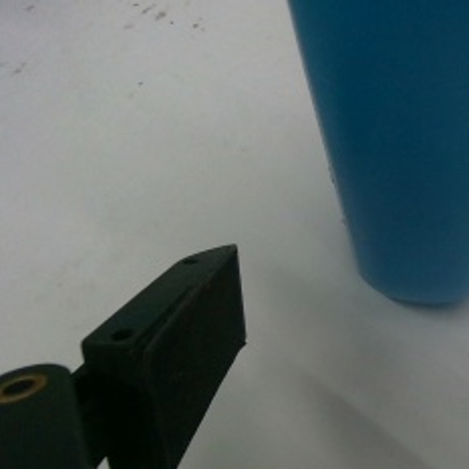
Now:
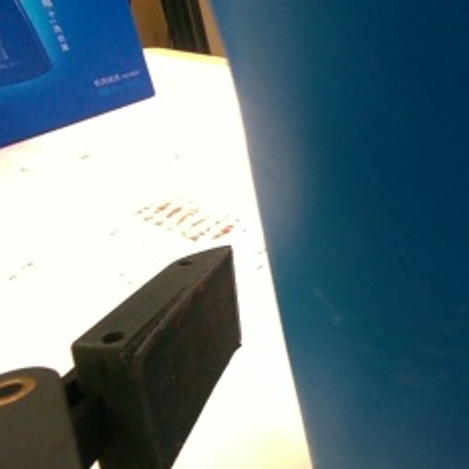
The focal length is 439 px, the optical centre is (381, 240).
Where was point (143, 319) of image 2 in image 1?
on the gripper
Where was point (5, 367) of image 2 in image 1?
[45, 83]
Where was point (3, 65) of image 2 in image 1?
out of view
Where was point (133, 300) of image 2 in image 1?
on the gripper
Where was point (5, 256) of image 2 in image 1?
out of view
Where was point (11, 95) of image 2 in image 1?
out of view
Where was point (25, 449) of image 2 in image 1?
on the gripper
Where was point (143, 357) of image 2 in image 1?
on the gripper
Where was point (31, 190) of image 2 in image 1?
out of view
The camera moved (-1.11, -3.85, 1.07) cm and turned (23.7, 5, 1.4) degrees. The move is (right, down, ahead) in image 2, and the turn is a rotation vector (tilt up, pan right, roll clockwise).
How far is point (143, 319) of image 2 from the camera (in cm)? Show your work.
Match in image 1: it moves with the camera, so can't triangulate
Estimated depth: about 6.7 cm
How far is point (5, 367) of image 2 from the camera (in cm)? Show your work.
Match in image 1: (45, 83)
Lens distortion: too large to triangulate
Estimated depth: about 18.2 cm
